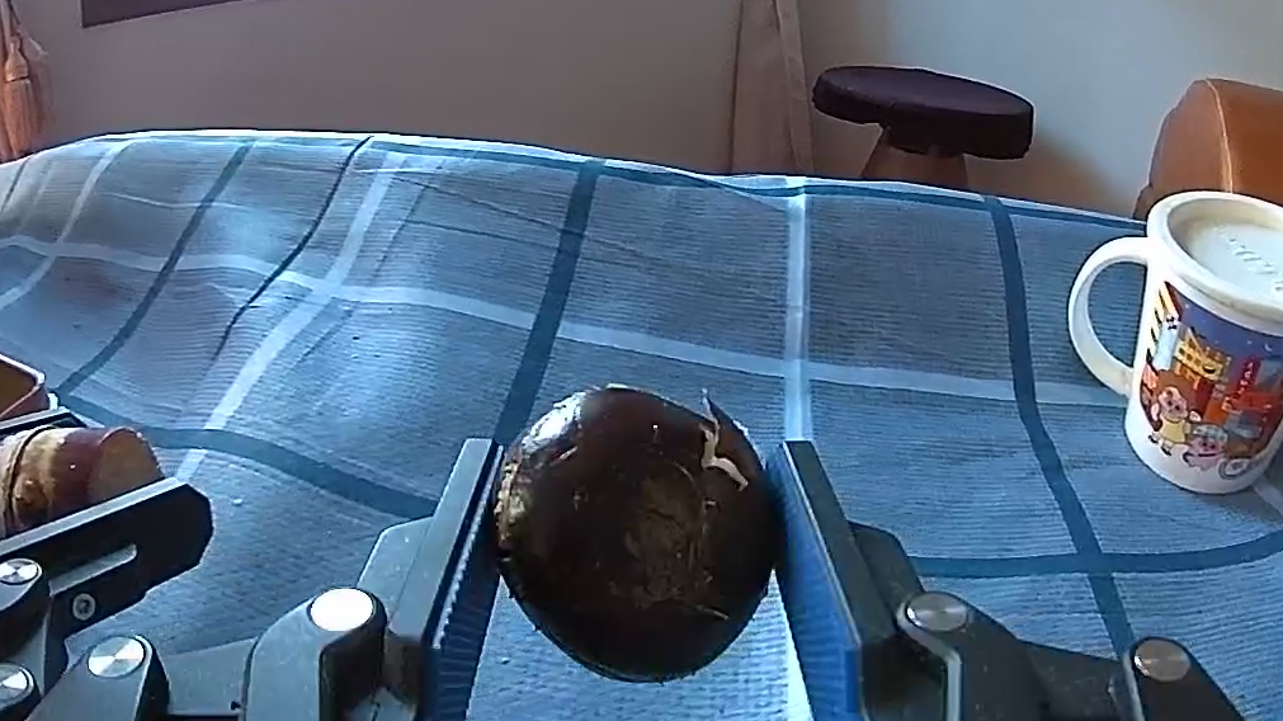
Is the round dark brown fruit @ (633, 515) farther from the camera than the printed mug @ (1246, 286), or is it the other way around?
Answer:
the printed mug
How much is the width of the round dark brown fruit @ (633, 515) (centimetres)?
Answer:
approx. 4.0 cm
